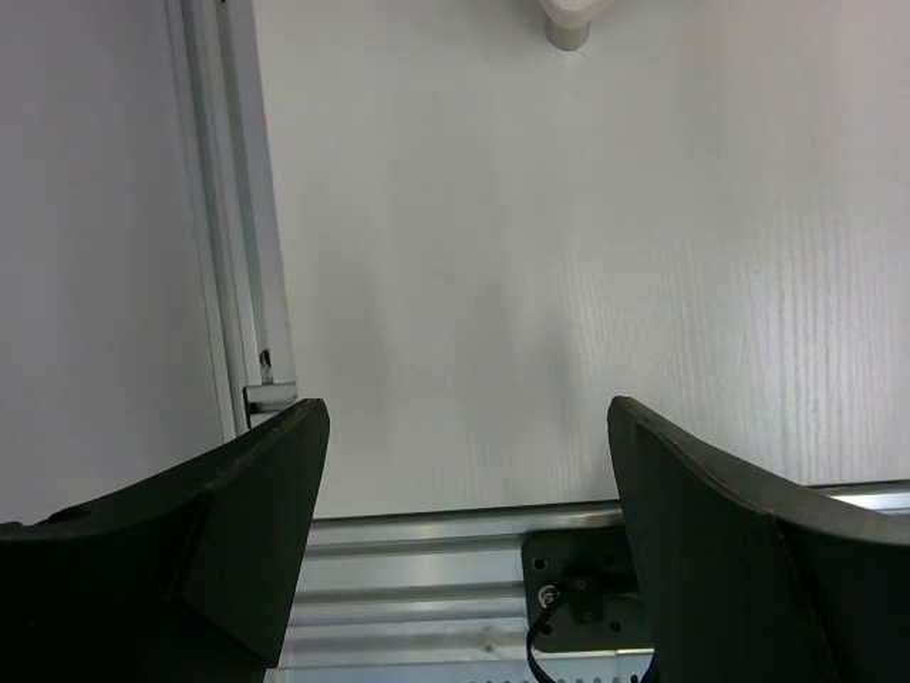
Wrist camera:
Operator: What distance along the pointing axis separates the jaws from the small bracket at (586, 562) in m? Return JSON.
Robot: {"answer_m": 0.030}
Operator: Lateral offset, tool tip to the small bracket at (586, 562) in m? Return JSON. Positive means right.
Robot: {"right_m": 0.072}
